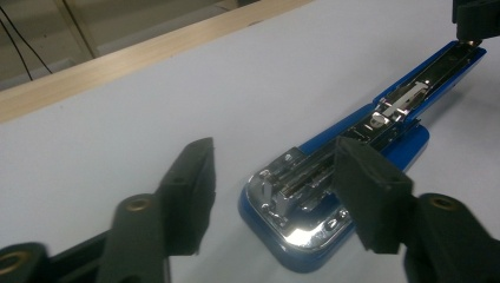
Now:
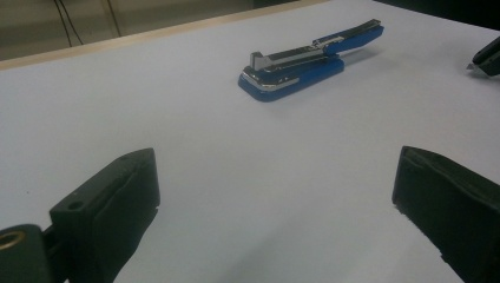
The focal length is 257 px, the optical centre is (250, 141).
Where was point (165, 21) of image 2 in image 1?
[135, 13]
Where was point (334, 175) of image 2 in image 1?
out of view
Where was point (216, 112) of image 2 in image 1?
out of view
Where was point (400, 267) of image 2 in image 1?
out of view
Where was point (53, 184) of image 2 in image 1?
out of view
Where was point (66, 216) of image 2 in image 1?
on the gripper
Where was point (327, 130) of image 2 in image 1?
out of view
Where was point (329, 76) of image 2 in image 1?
[409, 166]
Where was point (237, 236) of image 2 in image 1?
out of view
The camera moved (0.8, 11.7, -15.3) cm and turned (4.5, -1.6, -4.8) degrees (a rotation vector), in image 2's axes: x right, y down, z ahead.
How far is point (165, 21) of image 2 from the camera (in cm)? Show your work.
Match in image 1: (135, 13)
Lens distortion: small
Without the rotation = (135, 13) rotated by (-4.5, 1.6, 4.8) degrees = (157, 30)
Parallax in y = 30 - 21 = 9 px, too small to triangulate
Depth: about 145.8 cm
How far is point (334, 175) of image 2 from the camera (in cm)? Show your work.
Match in image 1: out of view, so can't triangulate
Depth: about 20.0 cm
